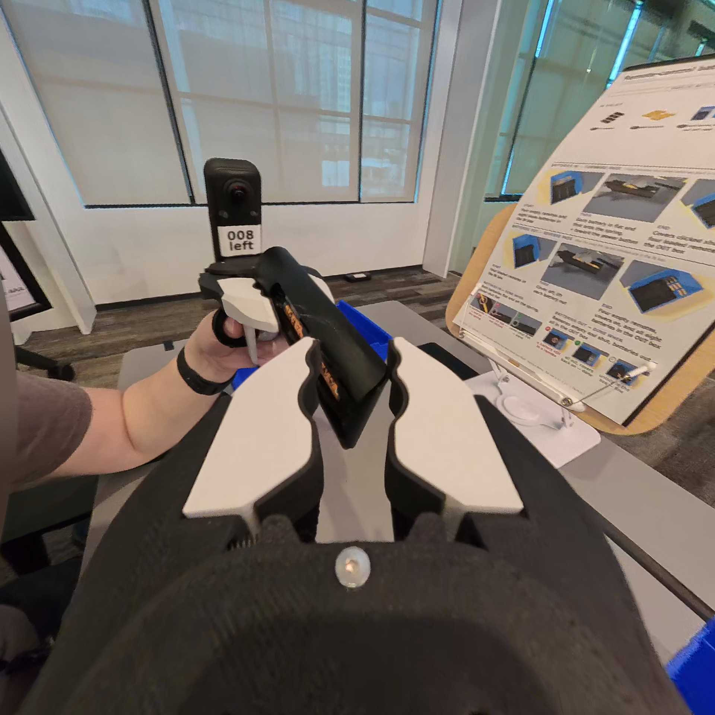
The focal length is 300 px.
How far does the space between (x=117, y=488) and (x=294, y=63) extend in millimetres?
3154

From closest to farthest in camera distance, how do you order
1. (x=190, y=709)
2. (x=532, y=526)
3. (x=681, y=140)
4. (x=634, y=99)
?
1. (x=190, y=709)
2. (x=532, y=526)
3. (x=681, y=140)
4. (x=634, y=99)

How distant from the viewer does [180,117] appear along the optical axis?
2.189 m

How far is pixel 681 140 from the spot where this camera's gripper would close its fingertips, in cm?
50.1

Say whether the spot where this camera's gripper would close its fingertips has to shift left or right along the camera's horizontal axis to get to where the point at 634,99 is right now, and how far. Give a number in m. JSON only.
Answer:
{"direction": "right", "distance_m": 0.380}

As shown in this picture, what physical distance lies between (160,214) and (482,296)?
9.021ft

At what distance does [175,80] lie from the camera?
2.087 m

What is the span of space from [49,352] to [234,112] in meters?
2.173

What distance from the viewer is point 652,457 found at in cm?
140.3

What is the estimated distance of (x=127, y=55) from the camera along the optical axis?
1.932 m

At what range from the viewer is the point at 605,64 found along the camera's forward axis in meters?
3.707

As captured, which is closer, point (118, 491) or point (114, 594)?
point (114, 594)

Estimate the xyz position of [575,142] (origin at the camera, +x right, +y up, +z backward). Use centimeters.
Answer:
(32.2, 31.8, -44.2)

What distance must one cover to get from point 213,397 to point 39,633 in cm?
36.8

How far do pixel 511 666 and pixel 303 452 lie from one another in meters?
0.052

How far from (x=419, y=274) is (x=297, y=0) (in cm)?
247.1

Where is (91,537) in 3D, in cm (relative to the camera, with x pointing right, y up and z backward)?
(-32.0, -21.6, -36.0)

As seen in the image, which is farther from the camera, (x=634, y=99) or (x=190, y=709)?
(x=634, y=99)

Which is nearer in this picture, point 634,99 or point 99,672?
point 99,672

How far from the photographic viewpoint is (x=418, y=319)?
88.6 cm

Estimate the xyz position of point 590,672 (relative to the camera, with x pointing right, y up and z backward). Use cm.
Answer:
(3.1, -4.2, -4.0)

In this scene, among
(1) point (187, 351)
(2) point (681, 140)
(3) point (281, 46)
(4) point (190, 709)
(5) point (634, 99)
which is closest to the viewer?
(4) point (190, 709)

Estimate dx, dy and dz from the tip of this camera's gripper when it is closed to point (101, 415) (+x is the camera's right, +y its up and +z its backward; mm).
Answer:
(-302, -76, -211)

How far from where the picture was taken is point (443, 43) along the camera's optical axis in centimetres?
268.8

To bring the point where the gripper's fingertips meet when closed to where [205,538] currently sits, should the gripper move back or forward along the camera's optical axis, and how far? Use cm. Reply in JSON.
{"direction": "back", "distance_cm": 8.7}

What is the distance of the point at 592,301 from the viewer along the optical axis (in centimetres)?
38.9

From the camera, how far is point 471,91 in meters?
2.728
